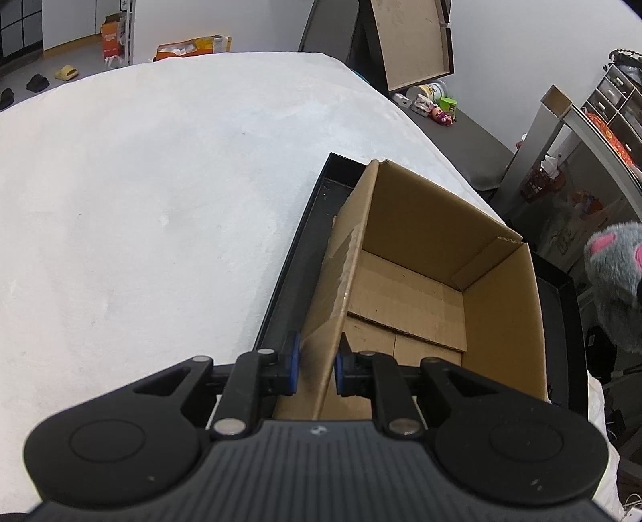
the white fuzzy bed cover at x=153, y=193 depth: 10 in
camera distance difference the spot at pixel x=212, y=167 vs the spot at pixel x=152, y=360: 4 in
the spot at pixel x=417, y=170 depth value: 16 in
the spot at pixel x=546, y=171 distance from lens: 23 in
